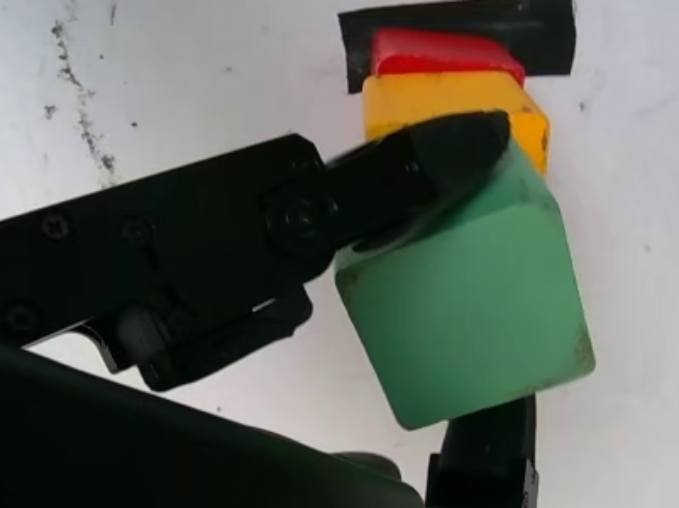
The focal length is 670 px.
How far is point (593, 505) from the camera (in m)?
0.384
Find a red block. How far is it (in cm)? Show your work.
Pixel: (400, 51)
Endpoints: (373, 51), (517, 61)
Size in pixels = sqrt((517 - 373)**2 + (61 - 51)**2) = 144 px
True size ~ 4.7 cm
Distance from the camera = focal length * true size / size in pixels = 670 * 4.7 / 144 = 21.9 cm
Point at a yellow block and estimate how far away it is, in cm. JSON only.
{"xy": [446, 95], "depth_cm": 18.5}
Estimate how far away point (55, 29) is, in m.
0.248
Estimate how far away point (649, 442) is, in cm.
35.9
